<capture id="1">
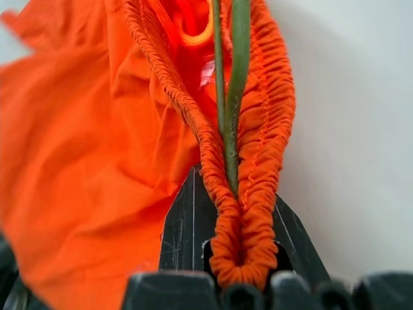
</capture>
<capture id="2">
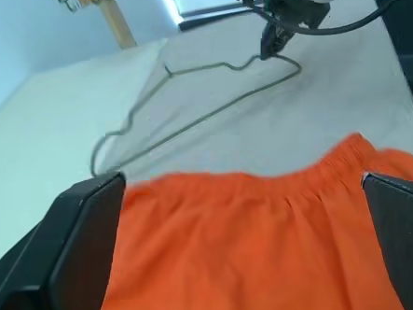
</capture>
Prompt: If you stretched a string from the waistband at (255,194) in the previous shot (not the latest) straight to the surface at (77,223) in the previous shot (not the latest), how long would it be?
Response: approx. 14.3 centimeters

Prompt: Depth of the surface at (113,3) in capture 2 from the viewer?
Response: approx. 79.2 centimeters

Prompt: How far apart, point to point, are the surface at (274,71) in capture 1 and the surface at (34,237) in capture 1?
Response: approx. 18.3 centimeters

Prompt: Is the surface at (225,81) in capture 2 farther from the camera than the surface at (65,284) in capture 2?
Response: yep

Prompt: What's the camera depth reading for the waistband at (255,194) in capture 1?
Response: approx. 6.5 centimeters

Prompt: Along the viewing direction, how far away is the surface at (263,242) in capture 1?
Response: approx. 6.0 centimeters

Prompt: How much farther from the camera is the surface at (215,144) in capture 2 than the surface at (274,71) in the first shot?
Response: 36.0 centimeters

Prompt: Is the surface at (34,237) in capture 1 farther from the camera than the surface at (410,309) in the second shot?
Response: yep

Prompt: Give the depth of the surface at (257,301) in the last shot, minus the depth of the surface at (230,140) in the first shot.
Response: 18.4 centimeters

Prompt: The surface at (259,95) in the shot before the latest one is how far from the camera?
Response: approx. 7.9 centimeters

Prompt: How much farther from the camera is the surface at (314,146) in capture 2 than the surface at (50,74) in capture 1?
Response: 17.0 centimeters

